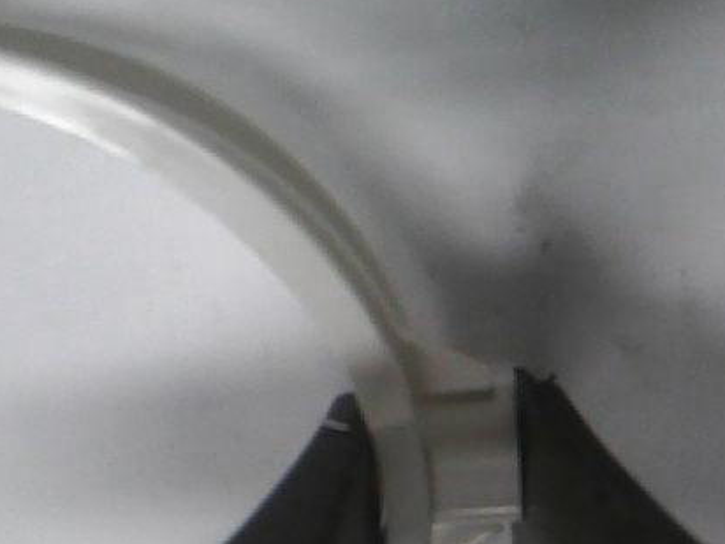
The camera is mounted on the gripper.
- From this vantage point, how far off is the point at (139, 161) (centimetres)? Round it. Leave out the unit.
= 11
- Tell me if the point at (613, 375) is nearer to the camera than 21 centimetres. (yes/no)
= Yes
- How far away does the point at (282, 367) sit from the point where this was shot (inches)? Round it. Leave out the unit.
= 5
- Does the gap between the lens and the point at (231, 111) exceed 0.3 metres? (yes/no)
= No
